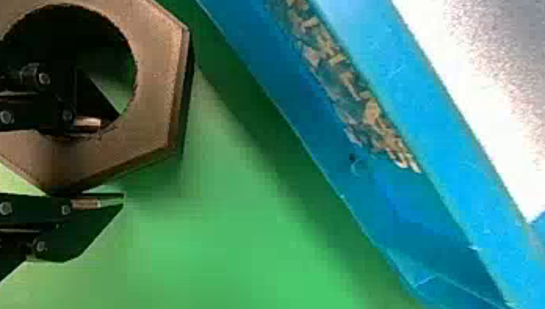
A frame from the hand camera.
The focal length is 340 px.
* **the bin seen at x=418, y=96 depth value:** 4 inches
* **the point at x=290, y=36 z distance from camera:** 7 inches
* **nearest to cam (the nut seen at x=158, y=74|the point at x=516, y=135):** the nut seen at x=158, y=74
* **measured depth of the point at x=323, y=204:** 8 inches
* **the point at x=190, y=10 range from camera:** 7 inches
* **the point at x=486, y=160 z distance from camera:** 4 inches
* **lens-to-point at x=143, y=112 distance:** 5 inches
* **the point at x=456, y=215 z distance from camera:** 4 inches
